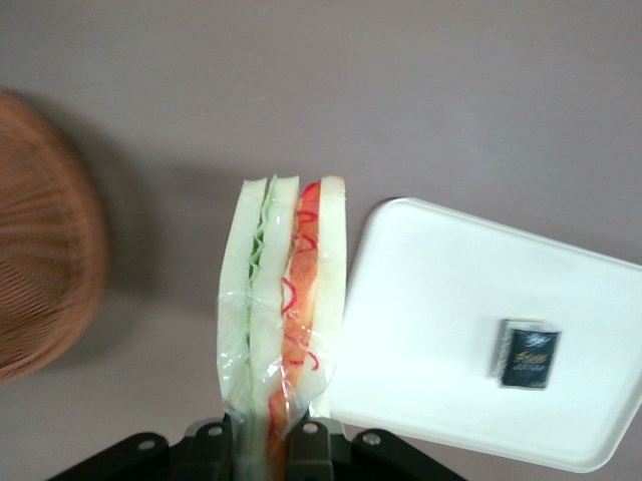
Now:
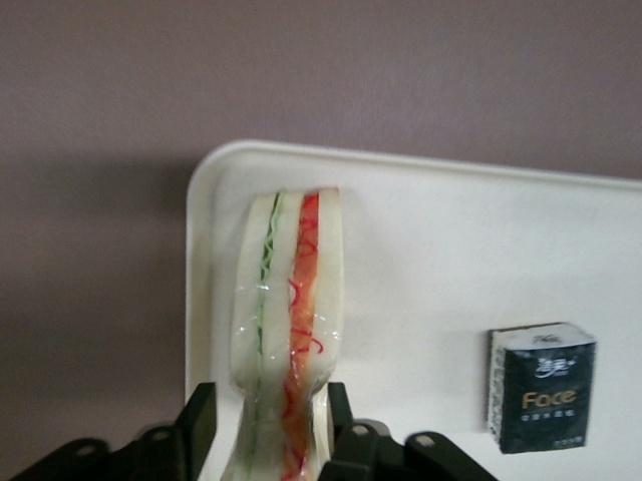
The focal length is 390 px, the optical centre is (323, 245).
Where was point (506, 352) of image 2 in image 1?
[511, 330]
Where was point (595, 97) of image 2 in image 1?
[580, 206]
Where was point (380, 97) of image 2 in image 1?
[473, 186]
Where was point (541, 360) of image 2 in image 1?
[529, 337]
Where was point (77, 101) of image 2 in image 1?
[322, 160]
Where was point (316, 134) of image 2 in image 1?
[437, 199]
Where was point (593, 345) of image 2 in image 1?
[558, 333]
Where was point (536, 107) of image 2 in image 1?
[550, 205]
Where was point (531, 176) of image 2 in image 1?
[541, 240]
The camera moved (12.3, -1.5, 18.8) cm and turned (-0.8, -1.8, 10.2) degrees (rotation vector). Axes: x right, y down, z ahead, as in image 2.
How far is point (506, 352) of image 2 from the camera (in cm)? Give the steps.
Match in image 1: (511, 330)
Lens distortion: small
With the camera's turn undone = (511, 330) rotated by (0.8, 1.8, -10.2) degrees = (538, 290)
Disparity in y = 290 - 352 = -62 px
Pixels from centre = 290 - 245 = 45 px
Depth = (focal length × move down - pixels from centre × move ahead) / disparity = (390 × (-1.5) - 45 × 18.8) / (-62) = (-585 - 846) / (-62) = -1431 / (-62) = 23.1 cm
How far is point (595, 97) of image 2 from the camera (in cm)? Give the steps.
Match in image 1: (580, 206)
Lens distortion: small
With the camera's turn undone = (580, 206) rotated by (0.8, 1.8, -10.2) degrees = (587, 153)
Disparity in y = 153 - 97 = 56 px
Pixels from centre = 153 - 245 = -92 px
Depth = (focal length × move down - pixels from centre × move ahead) / disparity = (390 × (-1.5) - (-92) × 18.8) / 56 = (-585 - (-1729.6)) / 56 = 1144.6 / 56 = 20.4 cm
